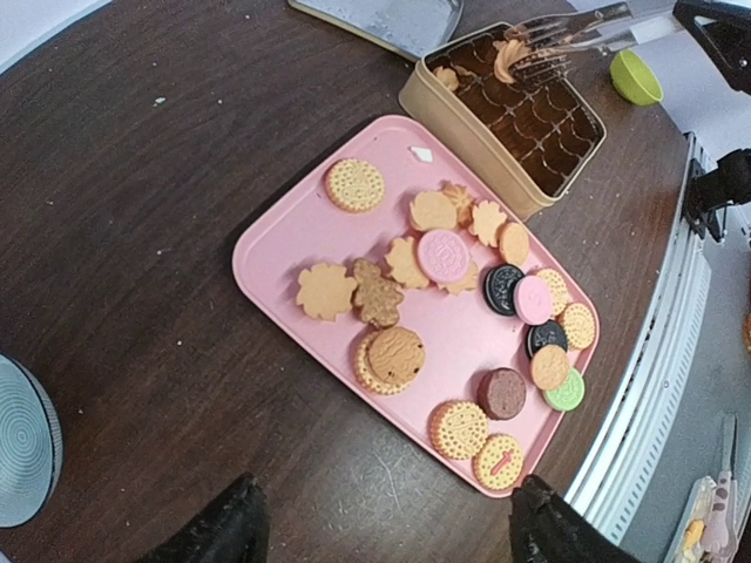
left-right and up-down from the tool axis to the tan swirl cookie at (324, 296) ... left 4.6 cm, down 2.9 cm
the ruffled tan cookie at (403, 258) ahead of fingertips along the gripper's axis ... 22.3 cm
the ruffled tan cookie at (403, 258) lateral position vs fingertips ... right 1.0 cm
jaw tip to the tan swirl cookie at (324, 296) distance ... 19.6 cm
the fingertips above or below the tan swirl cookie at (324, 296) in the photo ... below
